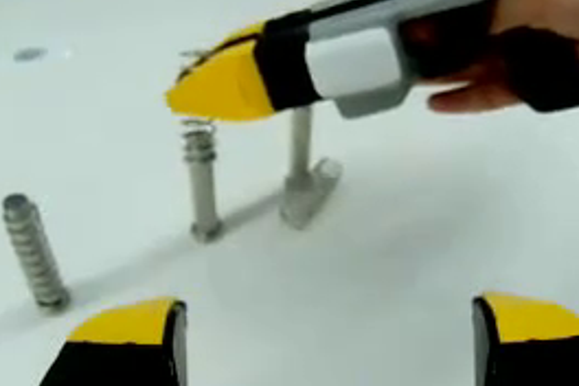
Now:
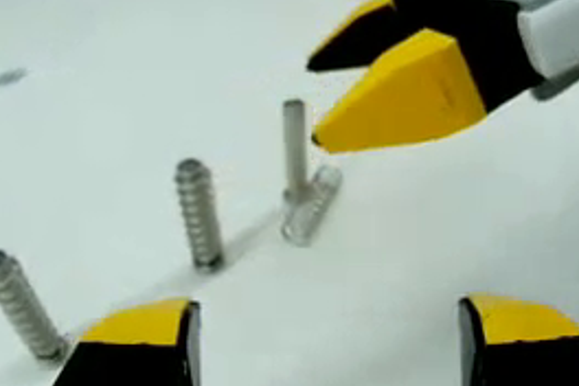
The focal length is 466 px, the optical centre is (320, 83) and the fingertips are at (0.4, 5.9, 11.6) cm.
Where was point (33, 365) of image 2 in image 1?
[35, 311]
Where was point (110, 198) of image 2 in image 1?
[120, 167]
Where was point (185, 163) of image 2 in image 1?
[194, 134]
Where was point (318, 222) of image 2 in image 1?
[317, 209]
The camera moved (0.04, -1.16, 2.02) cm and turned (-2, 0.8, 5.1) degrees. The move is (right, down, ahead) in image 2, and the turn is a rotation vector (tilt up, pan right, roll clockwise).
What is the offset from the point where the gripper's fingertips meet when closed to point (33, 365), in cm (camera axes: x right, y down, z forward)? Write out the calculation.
Same point in image 1: (35, 311)
Lens distortion: too large to triangulate
Estimated depth ~ 14.1 cm
Right of the camera ~ -12.0 cm
Down from the camera ~ 11.8 cm
From the fingertips = (right, down, depth) - fingertips = (-12.0, 11.8, 14.1) - (0.4, 5.9, 11.6) = (-12.4, 5.9, 2.5) cm
Would the fingertips close on that exact spot? no
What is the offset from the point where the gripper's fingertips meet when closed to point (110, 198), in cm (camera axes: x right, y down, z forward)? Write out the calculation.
Same point in image 1: (120, 167)
Lens distortion: too large to triangulate
Estimated depth ~ 24.5 cm
Right of the camera ~ -12.2 cm
Down from the camera ~ 6.7 cm
From the fingertips = (right, down, depth) - fingertips = (-12.2, 6.7, 24.5) - (0.4, 5.9, 11.6) = (-12.6, 0.8, 12.9) cm
Would the fingertips close on that exact spot? no
